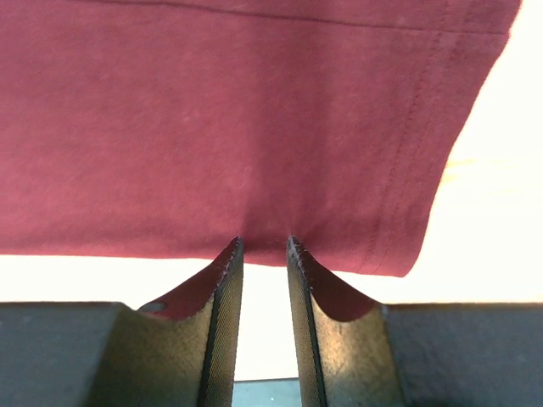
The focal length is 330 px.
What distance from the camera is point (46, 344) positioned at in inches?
1.25

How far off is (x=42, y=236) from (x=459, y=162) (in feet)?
0.629

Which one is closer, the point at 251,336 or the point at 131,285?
the point at 131,285

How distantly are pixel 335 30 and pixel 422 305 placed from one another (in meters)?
0.094

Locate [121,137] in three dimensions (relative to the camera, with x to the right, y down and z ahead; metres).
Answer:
(-0.058, -0.026, 0.130)

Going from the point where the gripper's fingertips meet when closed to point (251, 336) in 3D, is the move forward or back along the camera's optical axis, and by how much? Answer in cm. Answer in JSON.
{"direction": "forward", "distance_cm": 6.0}

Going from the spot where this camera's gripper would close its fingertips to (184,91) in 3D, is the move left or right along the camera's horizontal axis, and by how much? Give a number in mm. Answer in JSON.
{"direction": "left", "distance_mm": 28}

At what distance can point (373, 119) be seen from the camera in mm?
117

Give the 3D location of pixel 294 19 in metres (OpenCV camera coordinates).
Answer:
(0.008, -0.056, 0.101)

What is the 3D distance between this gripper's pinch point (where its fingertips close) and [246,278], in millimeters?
35

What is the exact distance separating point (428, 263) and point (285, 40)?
129 mm

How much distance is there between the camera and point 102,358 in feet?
0.103

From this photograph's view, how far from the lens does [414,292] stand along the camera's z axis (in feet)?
0.592

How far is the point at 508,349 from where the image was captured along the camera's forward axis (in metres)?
0.031

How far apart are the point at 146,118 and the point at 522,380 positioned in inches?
4.99

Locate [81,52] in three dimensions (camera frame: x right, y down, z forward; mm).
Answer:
(-64, -51, 112)

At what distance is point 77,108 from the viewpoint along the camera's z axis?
12.3 centimetres

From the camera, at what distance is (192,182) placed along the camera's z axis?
0.458 ft

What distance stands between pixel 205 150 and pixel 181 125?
0.043 ft

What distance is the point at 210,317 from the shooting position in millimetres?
69

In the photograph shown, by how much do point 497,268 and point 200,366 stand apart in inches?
6.67

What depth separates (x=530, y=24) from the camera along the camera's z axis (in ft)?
0.339

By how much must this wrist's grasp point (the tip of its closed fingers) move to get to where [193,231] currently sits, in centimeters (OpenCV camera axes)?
(-3.4, -0.6, 0.5)

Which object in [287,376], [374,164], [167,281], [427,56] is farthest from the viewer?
[287,376]

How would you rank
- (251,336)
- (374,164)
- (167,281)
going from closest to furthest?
(374,164) < (167,281) < (251,336)

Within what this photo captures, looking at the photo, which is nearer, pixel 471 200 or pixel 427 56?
pixel 427 56
